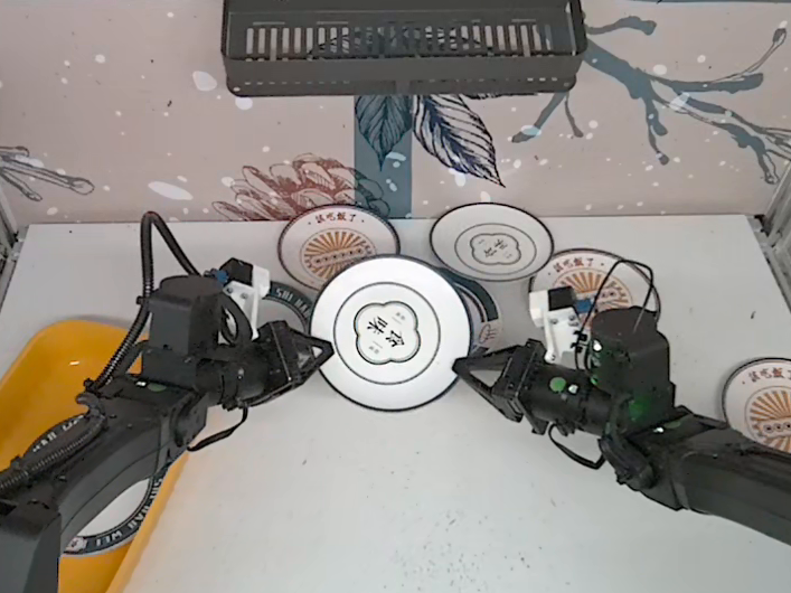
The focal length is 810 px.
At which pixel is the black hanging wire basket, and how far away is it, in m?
(282, 34), 0.952 m
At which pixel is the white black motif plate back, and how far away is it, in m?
(480, 241), 1.199 m
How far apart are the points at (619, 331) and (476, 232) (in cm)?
51.8
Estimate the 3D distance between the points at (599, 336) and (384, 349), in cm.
25.1
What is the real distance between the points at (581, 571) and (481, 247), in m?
0.48
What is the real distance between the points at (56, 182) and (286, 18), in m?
0.47
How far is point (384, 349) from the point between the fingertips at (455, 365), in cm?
7.9
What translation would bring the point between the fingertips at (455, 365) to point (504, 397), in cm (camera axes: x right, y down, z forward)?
3.5, 2.4, -8.8
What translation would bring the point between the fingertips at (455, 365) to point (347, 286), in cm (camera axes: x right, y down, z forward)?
-11.6, -8.4, 2.9
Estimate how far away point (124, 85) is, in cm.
108.8
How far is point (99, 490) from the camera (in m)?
0.57
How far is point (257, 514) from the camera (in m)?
0.95
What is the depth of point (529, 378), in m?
0.79
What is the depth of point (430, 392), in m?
0.86
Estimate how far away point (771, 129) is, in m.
1.15
